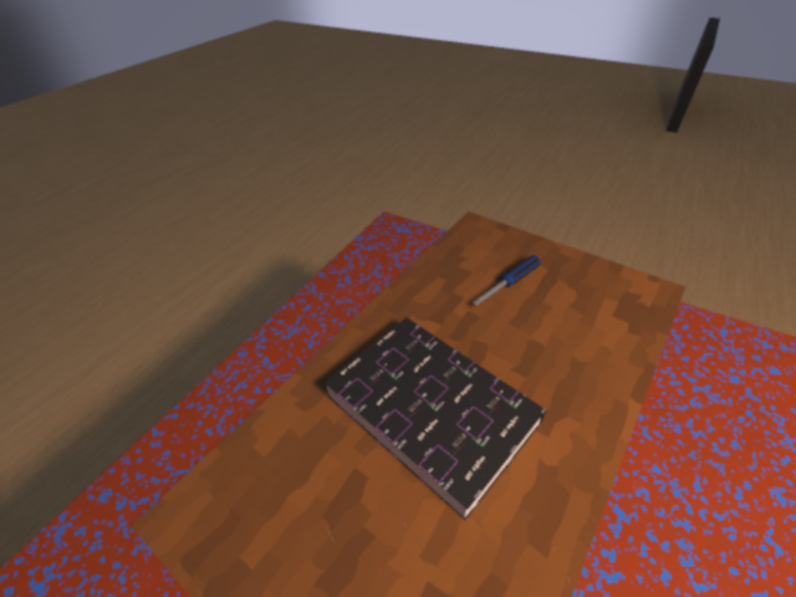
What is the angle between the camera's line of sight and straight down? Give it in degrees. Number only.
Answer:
46
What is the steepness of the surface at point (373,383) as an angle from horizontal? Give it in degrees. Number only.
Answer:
0
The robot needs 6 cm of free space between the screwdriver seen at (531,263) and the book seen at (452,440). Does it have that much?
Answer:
yes
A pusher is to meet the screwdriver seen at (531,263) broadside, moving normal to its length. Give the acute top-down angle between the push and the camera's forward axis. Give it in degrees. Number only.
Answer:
41
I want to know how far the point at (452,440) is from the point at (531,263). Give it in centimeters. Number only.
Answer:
33
